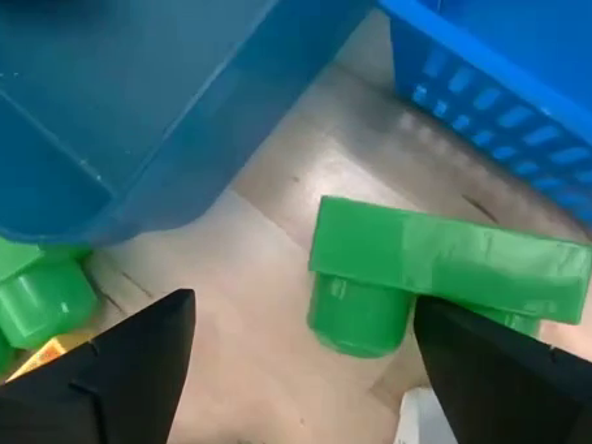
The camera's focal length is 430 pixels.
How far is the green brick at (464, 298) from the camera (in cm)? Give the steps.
True span ≈ 6.2 cm
Opposite edges: (310, 269), (579, 320)
Span in pixels = sqrt((579 - 310)^2 + (320 - 269)^2) = 274 px
Distance = focal length * true span / span in pixels = 430 * 6.2 / 274 = 9.7 cm
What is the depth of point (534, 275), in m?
0.096
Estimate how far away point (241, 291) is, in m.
0.137
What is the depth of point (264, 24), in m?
0.078
